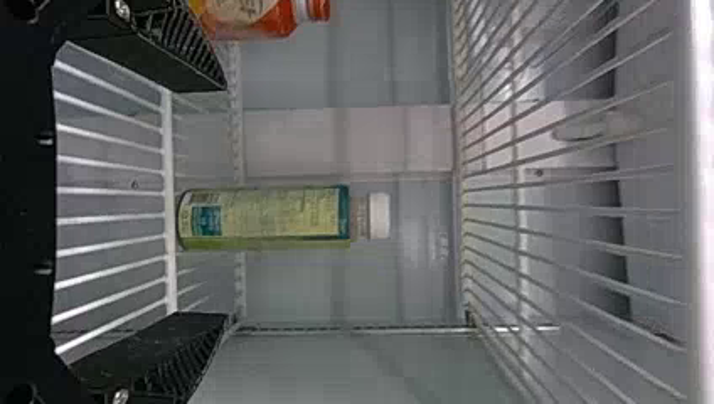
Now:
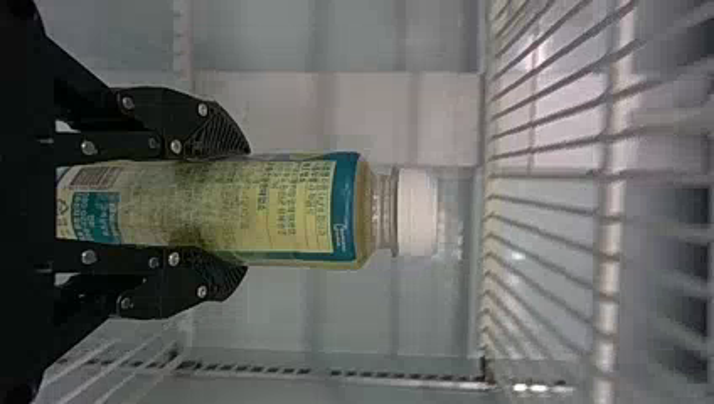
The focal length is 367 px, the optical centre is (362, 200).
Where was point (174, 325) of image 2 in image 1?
[233, 301]
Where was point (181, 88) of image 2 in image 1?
[237, 125]
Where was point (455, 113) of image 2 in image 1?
[435, 133]
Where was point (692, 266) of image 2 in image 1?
[616, 236]
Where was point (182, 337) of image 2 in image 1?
[240, 309]
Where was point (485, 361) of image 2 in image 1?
[468, 312]
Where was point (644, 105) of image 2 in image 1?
[568, 121]
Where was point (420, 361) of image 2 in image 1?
[420, 320]
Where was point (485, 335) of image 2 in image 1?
[467, 294]
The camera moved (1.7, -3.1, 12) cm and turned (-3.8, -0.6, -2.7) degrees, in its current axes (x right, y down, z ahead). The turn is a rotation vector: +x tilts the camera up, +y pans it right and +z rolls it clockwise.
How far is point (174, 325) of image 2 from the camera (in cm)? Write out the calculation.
In image 1: (233, 301)
Lens distortion: small
With the camera's turn undone = (233, 301) rotated by (3.8, 0.6, 2.7) degrees = (235, 269)
Parallax in x = 235 - 174 = 61 px
Pixels from centre = 235 - 362 = -127 px
Depth = (focal length * move right - pixels from centre * move ahead) / parallax = (367 * 1.7 - (-127) * 12) / 61 = (623.9 - (-1524)) / 61 = 2147.9 / 61 = 35.2 cm
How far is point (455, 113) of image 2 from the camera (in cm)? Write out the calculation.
In image 1: (435, 133)
Lens distortion: small
With the camera's turn undone = (435, 133) rotated by (3.8, 0.6, 2.7) degrees = (444, 111)
Parallax in x = 444 - 455 = -11 px
Pixels from centre = 444 - 362 = 82 px
Depth = (focal length * move right - pixels from centre * move ahead) / parallax = (367 * 1.7 - 82 * 12) / (-11) = (623.9 - 984) / (-11) = -360.1 / (-11) = 32.7 cm
